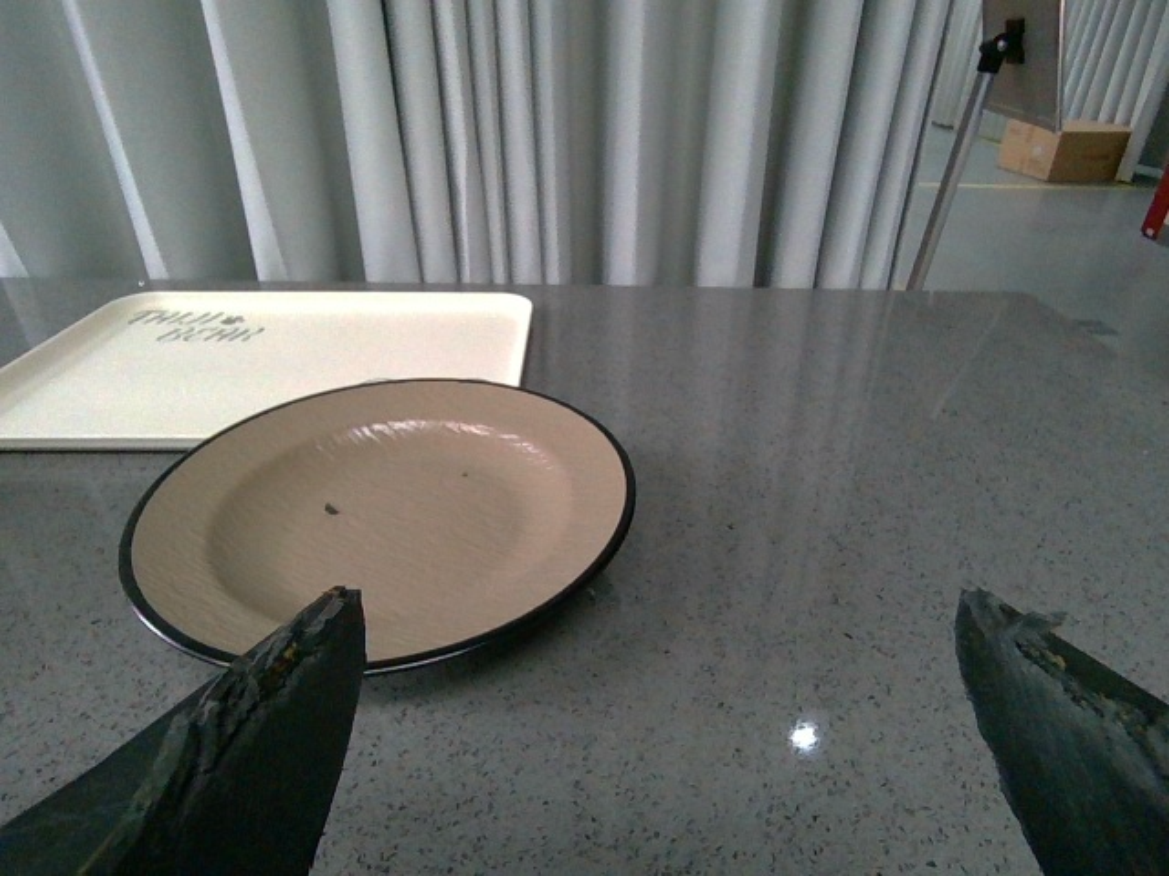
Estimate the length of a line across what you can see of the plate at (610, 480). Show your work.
True span: about 21.1 cm
Edges: (122, 575), (632, 480)
Span in pixels = sqrt((632 - 122)^2 + (575 - 480)^2) = 519 px
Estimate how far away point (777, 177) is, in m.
0.717
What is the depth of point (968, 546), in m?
0.376
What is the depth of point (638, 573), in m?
0.354
